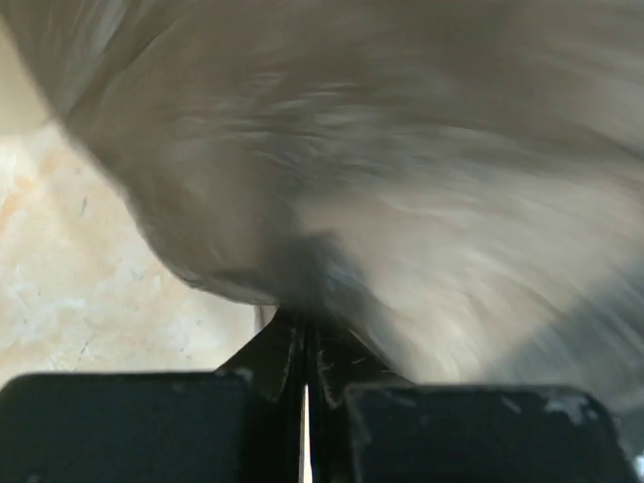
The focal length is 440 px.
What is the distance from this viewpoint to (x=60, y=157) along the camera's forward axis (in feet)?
0.820

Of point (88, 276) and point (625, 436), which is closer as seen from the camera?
point (88, 276)

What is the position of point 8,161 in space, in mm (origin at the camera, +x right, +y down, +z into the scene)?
(-183, -47, 245)

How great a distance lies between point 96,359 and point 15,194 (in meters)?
0.108

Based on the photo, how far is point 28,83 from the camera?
0.804 feet

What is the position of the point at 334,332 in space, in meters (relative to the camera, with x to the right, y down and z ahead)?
(0.003, 0.021, 0.102)

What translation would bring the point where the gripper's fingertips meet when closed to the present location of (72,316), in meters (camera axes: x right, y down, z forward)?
(-0.143, 0.025, 0.102)

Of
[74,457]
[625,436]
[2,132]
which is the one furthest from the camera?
[625,436]

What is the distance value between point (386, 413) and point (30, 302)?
0.913 ft

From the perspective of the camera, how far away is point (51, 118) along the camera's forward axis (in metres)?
0.247

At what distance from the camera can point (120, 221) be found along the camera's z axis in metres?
0.256

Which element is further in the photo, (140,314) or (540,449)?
(140,314)

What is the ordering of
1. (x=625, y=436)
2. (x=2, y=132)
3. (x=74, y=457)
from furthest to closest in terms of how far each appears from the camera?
1. (x=625, y=436)
2. (x=2, y=132)
3. (x=74, y=457)

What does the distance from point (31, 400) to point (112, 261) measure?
0.809 ft

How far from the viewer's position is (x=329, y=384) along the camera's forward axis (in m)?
0.073

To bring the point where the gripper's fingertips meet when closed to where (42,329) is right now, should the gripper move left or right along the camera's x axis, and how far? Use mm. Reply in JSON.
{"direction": "left", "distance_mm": 159}

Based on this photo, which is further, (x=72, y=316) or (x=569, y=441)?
(x=72, y=316)

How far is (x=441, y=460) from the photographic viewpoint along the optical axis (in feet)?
0.098

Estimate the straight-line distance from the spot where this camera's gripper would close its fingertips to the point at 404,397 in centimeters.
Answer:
11.7

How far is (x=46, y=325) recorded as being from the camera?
0.249m

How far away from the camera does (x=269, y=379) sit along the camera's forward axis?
74 mm

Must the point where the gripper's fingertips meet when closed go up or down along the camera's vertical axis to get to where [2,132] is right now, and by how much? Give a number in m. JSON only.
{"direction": "up", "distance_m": 0.083}

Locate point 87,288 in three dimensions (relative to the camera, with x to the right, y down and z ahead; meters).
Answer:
(-0.140, 0.028, 0.253)

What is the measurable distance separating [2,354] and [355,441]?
28.8cm

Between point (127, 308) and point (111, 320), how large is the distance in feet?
0.038

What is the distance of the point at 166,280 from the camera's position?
0.856 feet
